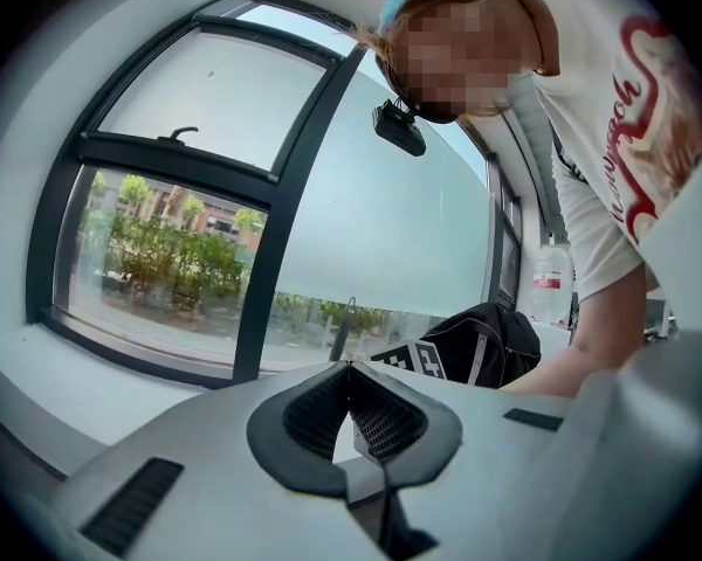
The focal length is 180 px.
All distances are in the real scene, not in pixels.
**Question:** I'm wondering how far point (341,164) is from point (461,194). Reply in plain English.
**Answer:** The distance separating point (461,194) and point (341,164) is roughly 37.0 inches.

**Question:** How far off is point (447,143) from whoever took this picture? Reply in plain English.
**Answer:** The distance between the lens and point (447,143) is 39.5 inches.

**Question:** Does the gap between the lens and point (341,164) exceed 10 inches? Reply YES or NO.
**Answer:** YES

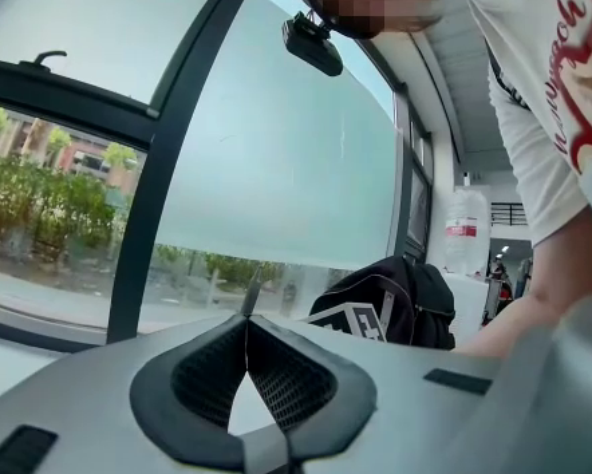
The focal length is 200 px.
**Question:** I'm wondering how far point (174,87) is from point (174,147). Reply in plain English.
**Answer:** The distance separating point (174,147) and point (174,87) is roughly 7.0 inches.

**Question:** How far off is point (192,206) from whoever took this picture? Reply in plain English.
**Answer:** The distance between the lens and point (192,206) is 21.9 inches.

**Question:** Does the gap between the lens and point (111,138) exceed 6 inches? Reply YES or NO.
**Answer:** YES

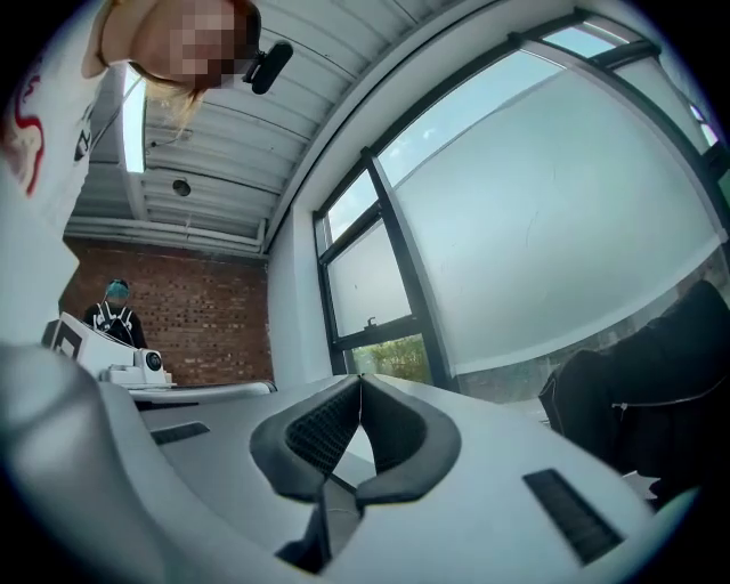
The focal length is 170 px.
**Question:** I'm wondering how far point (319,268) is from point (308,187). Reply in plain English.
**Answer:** The distance separating point (308,187) and point (319,268) is roughly 33.8 inches.

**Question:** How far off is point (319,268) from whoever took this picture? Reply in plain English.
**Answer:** The distance between the lens and point (319,268) is 65.7 inches.

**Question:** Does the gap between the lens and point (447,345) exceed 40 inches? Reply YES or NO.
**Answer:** NO

